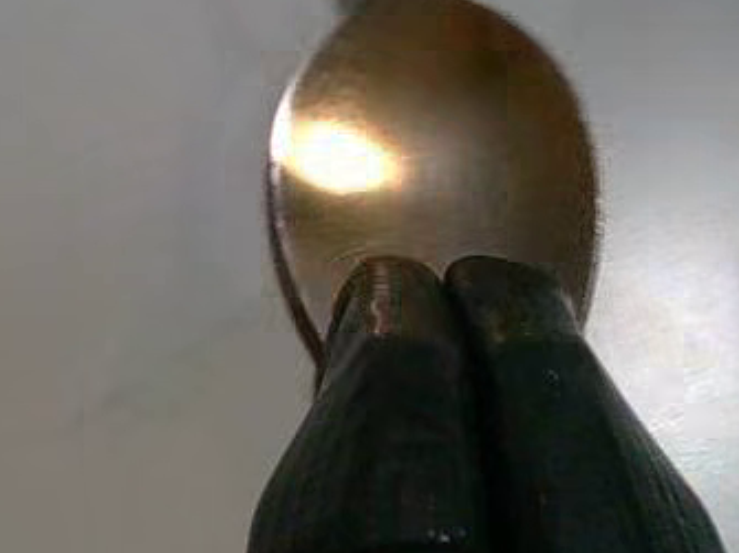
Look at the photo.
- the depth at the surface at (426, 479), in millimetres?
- 62 millimetres.
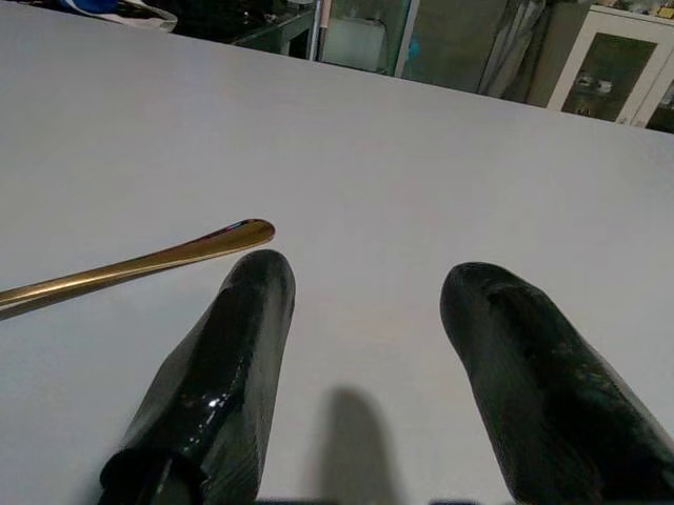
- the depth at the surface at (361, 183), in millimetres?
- 263 millimetres.
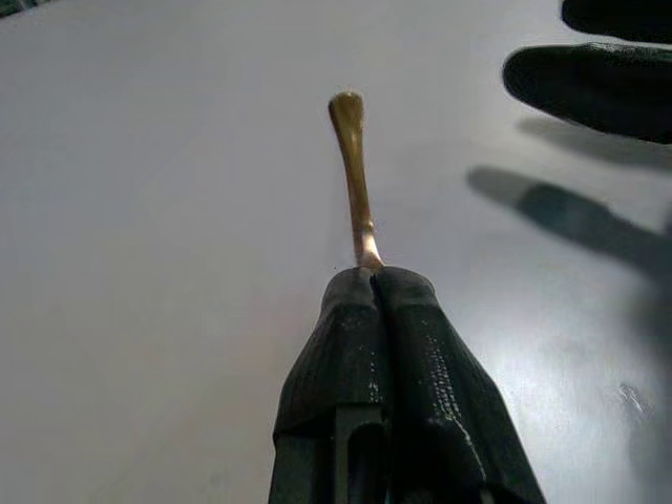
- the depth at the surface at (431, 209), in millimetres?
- 173 millimetres.
